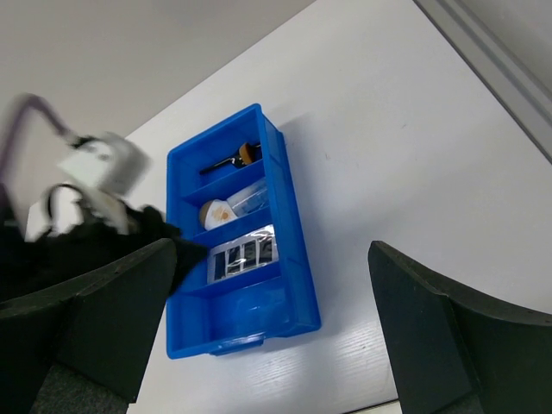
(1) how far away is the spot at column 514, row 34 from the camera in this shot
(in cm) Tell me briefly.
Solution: From the viewpoint of this photo, the spot at column 514, row 34 is 44.6 centimeters away.
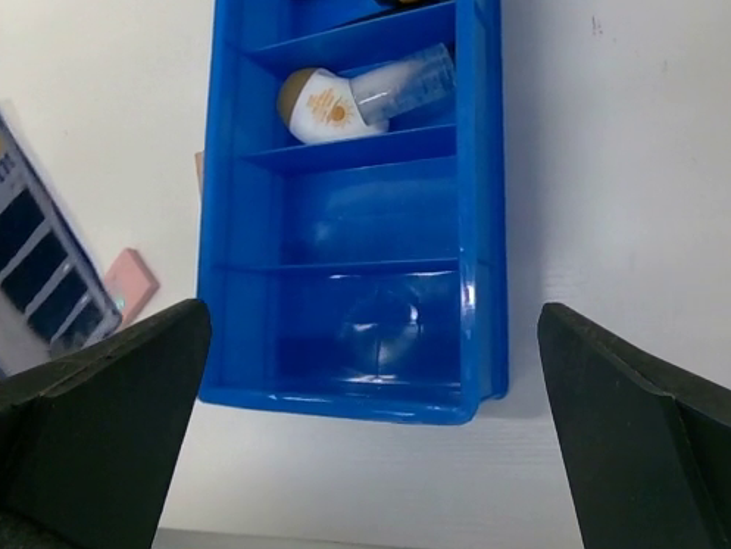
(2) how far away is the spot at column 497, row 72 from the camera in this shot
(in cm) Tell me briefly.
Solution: From the viewpoint of this photo, the spot at column 497, row 72 is 38.9 centimeters away.
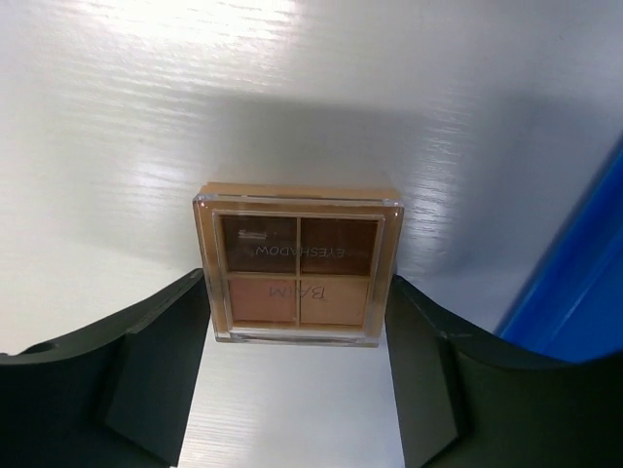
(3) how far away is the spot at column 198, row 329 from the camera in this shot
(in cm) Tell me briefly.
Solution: From the viewpoint of this photo, the spot at column 198, row 329 is 12.9 centimeters away.
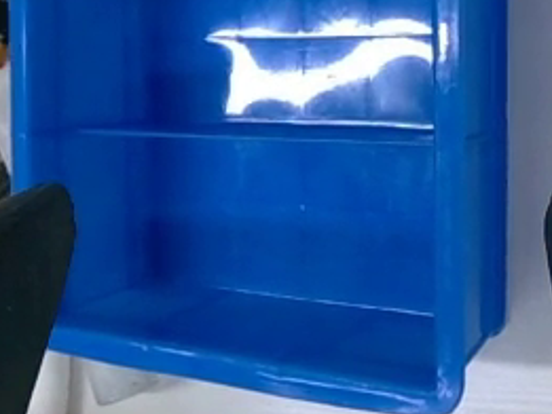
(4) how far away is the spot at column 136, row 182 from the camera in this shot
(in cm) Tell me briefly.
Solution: From the viewpoint of this photo, the spot at column 136, row 182 is 41.4 centimeters away.
